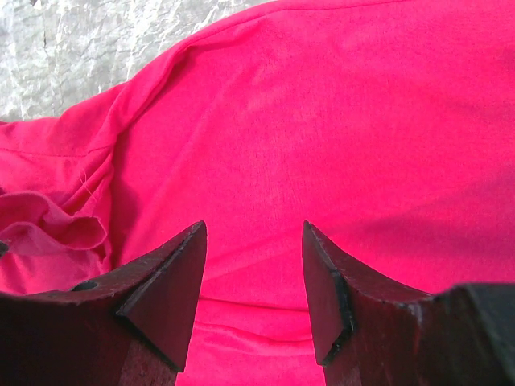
What is the separation between the fingertips and the cloth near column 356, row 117?
104 millimeters.
